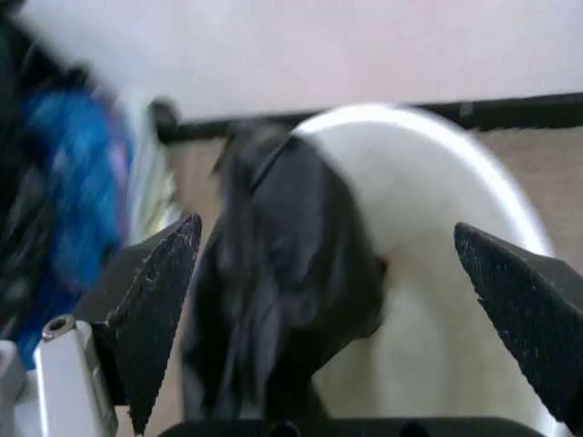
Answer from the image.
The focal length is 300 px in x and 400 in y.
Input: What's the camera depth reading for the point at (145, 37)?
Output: 0.526 metres or so.
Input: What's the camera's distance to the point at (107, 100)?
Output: About 0.631 metres from the camera.
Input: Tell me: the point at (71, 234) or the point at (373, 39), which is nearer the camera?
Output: The point at (373, 39) is closer to the camera.
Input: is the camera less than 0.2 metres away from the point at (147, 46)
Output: no
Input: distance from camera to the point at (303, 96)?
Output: I'd estimate 0.555 metres.
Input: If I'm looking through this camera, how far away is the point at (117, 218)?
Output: Somewhere near 0.566 metres.
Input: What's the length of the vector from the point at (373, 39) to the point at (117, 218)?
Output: It's about 0.513 metres.
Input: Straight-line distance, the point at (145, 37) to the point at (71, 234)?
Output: ~0.300 metres
